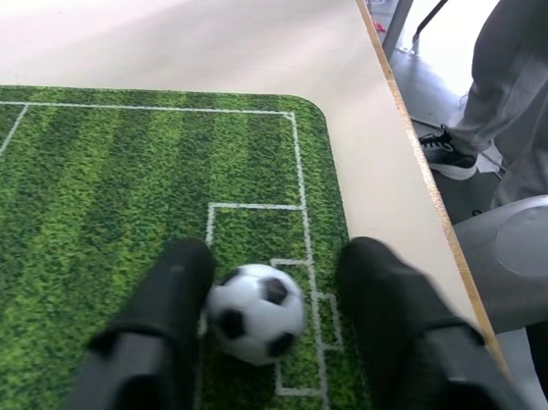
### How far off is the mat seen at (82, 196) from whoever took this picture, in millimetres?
129 mm.

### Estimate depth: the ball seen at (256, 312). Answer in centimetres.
8.7 cm.

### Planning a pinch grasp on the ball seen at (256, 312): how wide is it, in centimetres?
2.4 cm.

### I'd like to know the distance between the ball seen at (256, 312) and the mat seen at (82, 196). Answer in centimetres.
7.7 cm.

